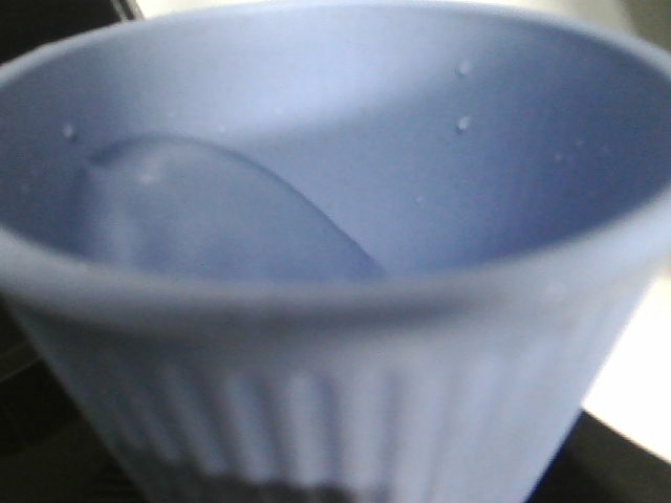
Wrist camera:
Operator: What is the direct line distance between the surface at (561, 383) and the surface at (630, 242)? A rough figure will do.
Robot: 0.02 m.
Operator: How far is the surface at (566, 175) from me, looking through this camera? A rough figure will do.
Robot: 0.11 m.
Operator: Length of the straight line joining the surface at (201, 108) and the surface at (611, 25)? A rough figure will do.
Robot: 0.26 m.
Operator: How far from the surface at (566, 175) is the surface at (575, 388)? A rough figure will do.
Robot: 0.06 m.
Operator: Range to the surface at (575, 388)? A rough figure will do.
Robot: 0.07 m.
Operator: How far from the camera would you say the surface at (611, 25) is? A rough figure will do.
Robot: 0.28 m.
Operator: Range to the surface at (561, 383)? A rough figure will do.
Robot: 0.07 m.
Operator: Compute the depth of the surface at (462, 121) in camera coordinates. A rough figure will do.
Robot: 0.13 m.
